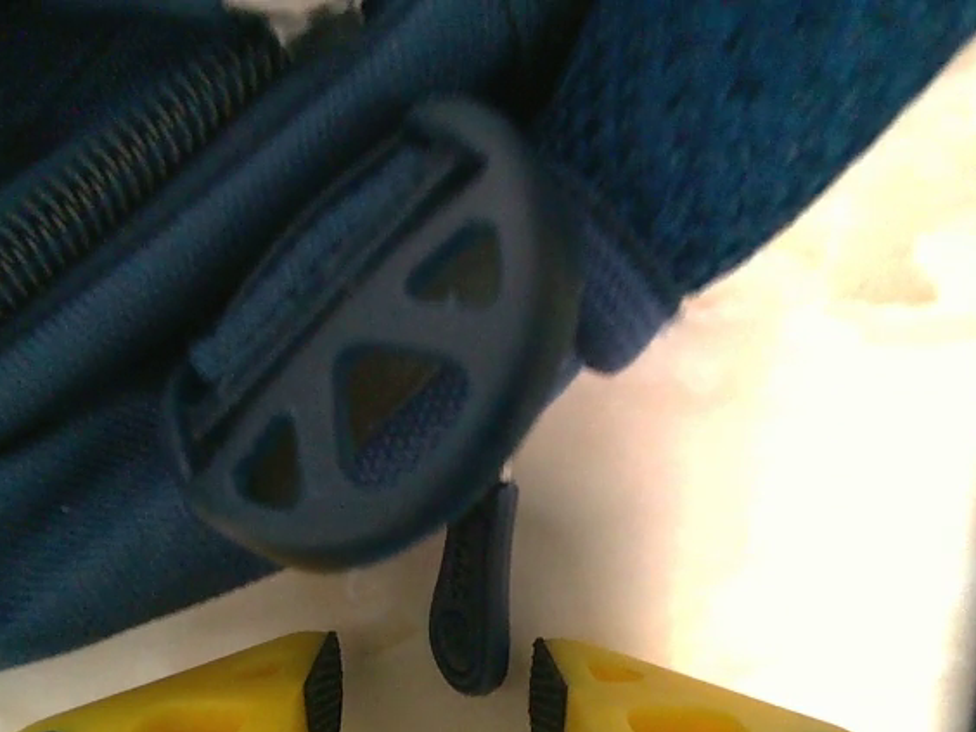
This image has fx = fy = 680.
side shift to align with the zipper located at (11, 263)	Left 0.038 m
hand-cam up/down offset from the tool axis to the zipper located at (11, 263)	Up 0.058 m
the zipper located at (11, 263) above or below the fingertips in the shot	Above
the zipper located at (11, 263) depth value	0.060 m
